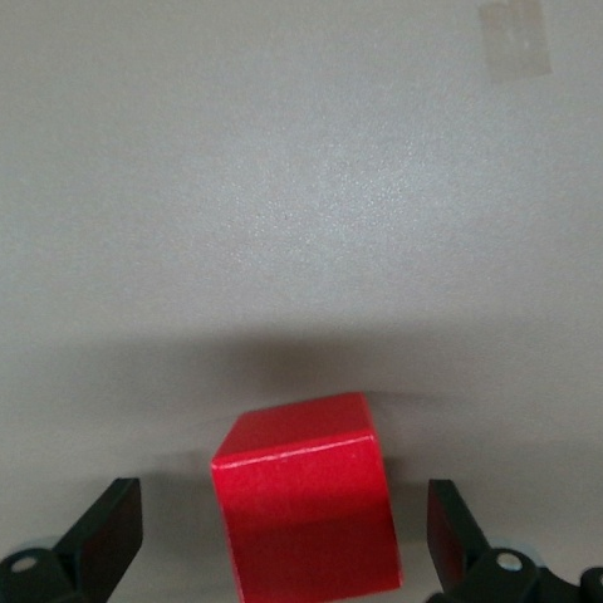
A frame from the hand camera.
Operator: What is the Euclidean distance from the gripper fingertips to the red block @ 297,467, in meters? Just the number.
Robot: 0.031
